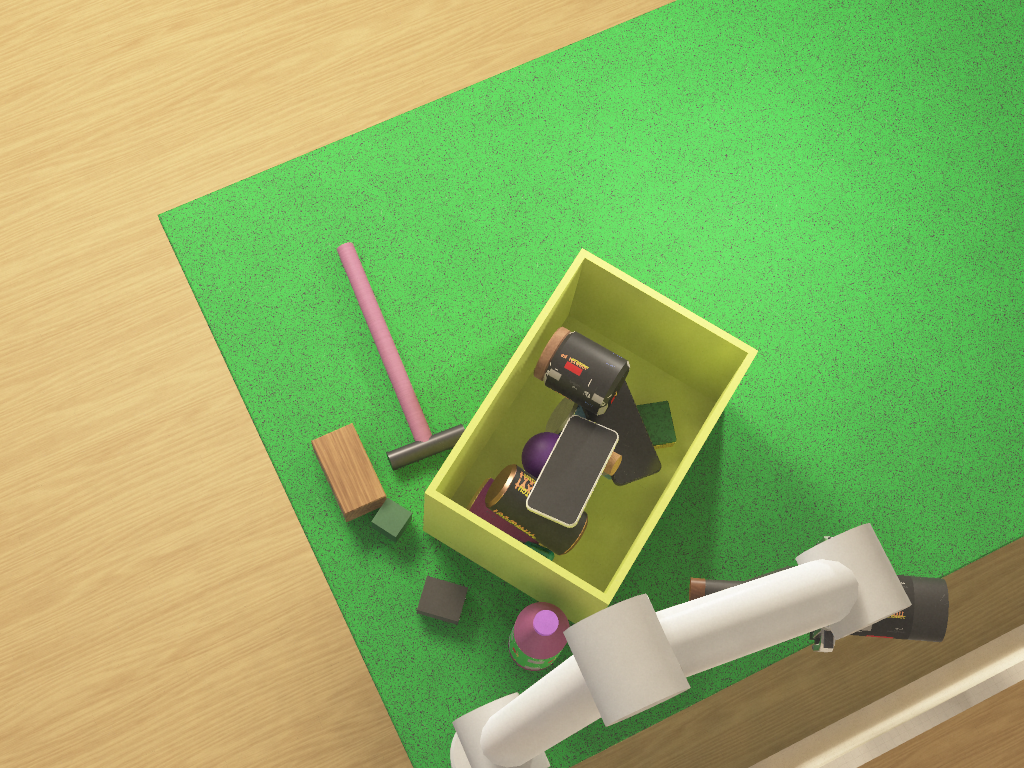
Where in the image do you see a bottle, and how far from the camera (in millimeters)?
(538, 636), 1930 millimeters

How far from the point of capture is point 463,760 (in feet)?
6.599

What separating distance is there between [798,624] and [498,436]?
27.95 inches

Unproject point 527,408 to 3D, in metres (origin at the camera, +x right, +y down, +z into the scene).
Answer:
(0.021, 0.034, 2.190)

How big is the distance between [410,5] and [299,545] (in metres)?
1.197

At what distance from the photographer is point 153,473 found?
306.1 centimetres

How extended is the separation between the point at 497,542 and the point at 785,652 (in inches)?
17.82

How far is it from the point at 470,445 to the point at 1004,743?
5.030 feet

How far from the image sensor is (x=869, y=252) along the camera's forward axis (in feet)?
7.532

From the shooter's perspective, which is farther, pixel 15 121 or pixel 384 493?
pixel 15 121

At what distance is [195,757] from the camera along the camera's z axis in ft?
9.541

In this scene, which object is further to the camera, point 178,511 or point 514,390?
point 178,511

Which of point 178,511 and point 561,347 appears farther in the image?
point 178,511

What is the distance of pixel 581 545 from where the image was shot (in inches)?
84.13

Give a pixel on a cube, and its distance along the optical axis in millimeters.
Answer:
[391, 520], 2094 millimeters

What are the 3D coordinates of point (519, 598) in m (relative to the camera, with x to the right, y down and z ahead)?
(0.010, 0.287, 2.113)

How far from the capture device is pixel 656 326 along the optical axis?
2.094 m

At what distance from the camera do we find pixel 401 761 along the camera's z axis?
115.32 inches

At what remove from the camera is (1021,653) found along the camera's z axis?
2.104 metres
